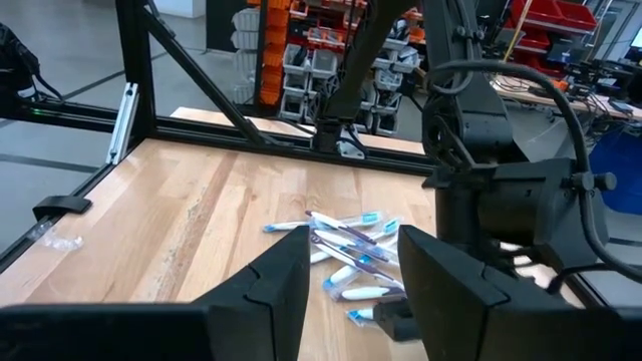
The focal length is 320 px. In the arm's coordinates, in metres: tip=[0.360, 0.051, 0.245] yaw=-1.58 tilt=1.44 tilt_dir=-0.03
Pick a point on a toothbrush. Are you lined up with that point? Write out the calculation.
Toothbrush: at (337, 225)
Where the gripper would land if lowered vertically: below the picture
Gap right in the picture: about 0.042 m
Gap up in the picture: about 0.315 m
Picture right, in the arm's axes = (cos(yaw), sin(yaw)) = (cos(-1.58), sin(-1.58)) = (-0.009, -1.000)
Picture up, in the arm's axes = (-sin(yaw), cos(yaw)) = (1.000, -0.009)
Move = gap right * picture right + gap up * picture up = 0.042 * (-0.009, -1.000) + 0.315 * (1.000, -0.009) = (0.315, -0.045) m
New position = tip + move = (0.360, 0.051) + (0.315, -0.045) = (0.675, 0.006) m
Distance to move = sqrt(0.315^2 + (-0.045)^2) = 0.318 m
Lined up (within 0.02 m)? 0.318 >= 0.02, so no
